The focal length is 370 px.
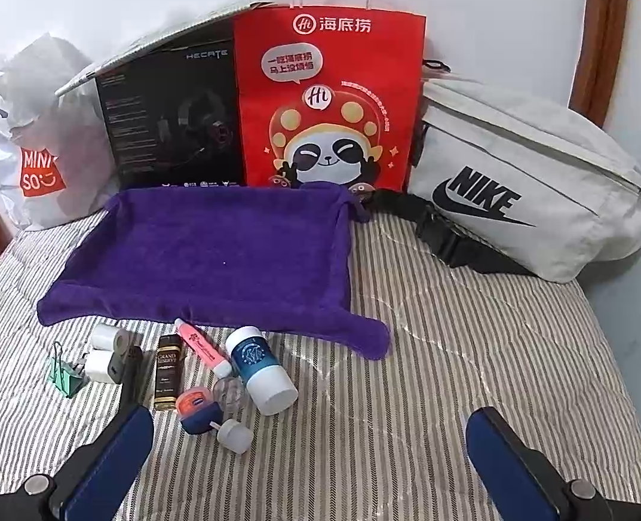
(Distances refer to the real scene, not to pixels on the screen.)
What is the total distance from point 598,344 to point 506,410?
17.7 cm

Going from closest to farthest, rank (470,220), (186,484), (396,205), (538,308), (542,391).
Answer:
(186,484)
(542,391)
(538,308)
(470,220)
(396,205)

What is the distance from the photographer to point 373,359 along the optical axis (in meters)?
0.329

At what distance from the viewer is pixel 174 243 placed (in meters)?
0.453

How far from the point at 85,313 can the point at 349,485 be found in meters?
0.337

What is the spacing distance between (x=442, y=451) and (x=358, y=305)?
176 mm

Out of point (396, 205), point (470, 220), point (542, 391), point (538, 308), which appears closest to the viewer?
point (542, 391)

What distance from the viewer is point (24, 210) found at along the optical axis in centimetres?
45.9

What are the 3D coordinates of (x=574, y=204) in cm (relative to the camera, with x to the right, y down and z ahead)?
(29.1, -7.3, 34.7)

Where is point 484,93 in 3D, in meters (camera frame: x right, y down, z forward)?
(0.203, -0.213, 0.394)

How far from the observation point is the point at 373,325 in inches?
12.86

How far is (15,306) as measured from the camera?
37.5 centimetres

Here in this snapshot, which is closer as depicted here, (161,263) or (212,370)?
(212,370)

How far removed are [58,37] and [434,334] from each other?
0.747 meters

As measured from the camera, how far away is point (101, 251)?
0.426 m

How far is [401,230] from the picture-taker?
487 mm

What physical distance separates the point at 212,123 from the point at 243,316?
0.290 m

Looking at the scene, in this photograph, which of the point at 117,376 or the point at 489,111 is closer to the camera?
the point at 117,376

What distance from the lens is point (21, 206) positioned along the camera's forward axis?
0.452m

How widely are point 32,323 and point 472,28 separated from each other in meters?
0.741

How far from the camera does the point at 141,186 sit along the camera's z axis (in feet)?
1.742

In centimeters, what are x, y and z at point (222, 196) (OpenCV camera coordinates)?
(-13.4, -9.1, 49.2)

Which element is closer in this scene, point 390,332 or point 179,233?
point 390,332
